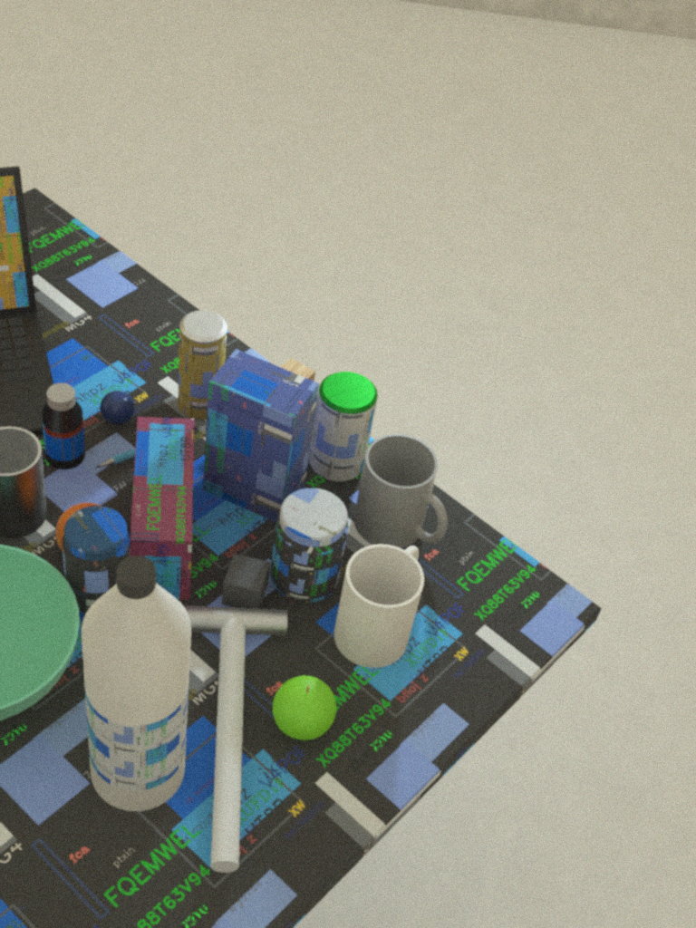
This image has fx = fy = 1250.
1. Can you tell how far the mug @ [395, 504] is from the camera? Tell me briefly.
Roughly 1.35m.
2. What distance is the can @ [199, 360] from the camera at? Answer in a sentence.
That's 1.42m.
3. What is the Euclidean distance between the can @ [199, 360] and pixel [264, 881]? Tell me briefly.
roughly 0.58m
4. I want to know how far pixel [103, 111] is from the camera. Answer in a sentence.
I'd estimate 3.18m.
